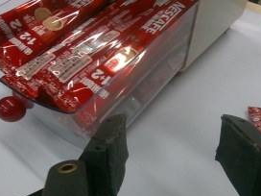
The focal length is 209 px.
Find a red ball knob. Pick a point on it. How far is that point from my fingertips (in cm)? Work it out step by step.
Where the fingertips would meet: at (170, 127), depth ≈ 11.2 cm
Red ball knob: at (11, 109), depth ≈ 13.2 cm
Ahead = object depth − fingertip depth = 13.2 − 11.2 = 2.0 cm
Right of the fingertips ≈ -10.0 cm
Down from the fingertips ≈ -1.0 cm
Distance = √(ahead² + right² + down²) = √(2.0² + (-10.0)² + (-1.0)²) = 10.2 cm
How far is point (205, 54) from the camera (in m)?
0.25
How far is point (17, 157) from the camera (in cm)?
15.1
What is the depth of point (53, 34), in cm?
15.9
